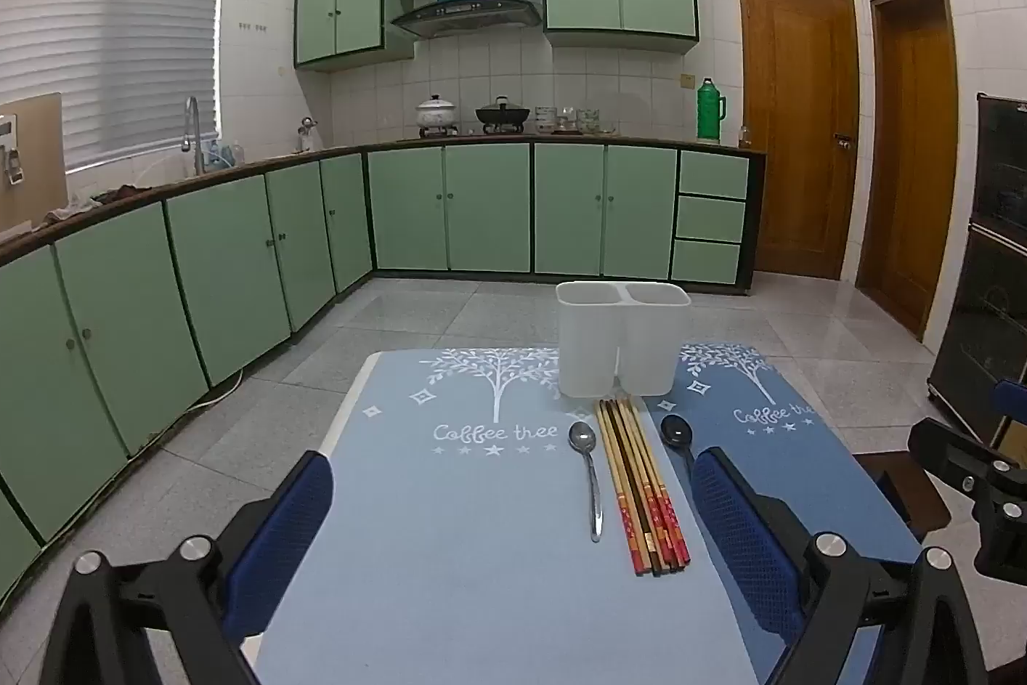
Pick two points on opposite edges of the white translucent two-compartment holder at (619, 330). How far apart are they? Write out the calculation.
True size ≈ 14.6 cm
Edge pixels: (559, 340), (685, 336)
Apparent size = sqrt((685 - 559)^2 + (340 - 336)^2) = 126 px
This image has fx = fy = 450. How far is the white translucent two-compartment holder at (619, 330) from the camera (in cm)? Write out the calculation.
Distance from the camera = focal length * true size / apparent size = 450 * 14.6 / 126 = 52.1 cm
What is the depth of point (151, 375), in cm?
105.6
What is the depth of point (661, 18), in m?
1.759
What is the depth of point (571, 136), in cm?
203.7
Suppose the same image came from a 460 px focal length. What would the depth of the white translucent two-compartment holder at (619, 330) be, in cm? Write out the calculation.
Distance from the camera = focal length * true size / apparent size = 460 * 14.6 / 126 = 53.3 cm
